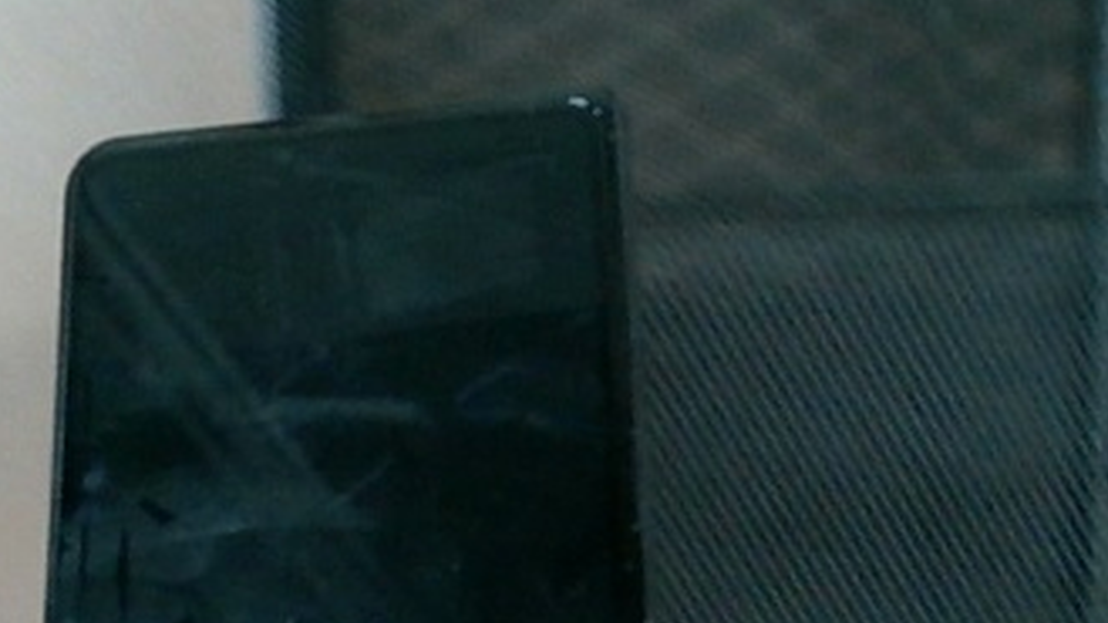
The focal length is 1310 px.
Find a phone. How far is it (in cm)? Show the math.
Location: (348, 591)
Opposite edges: (51, 563), (633, 534)
Span in the image = √((633 − 51)² + (563 − 534)²) = 583 px
True span ≈ 6.7 cm
Depth = focal length × true span / span in the image = 1310 × 6.7 / 583 = 15.1 cm
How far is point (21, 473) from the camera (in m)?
0.412
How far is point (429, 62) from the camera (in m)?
0.396
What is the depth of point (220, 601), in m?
0.148
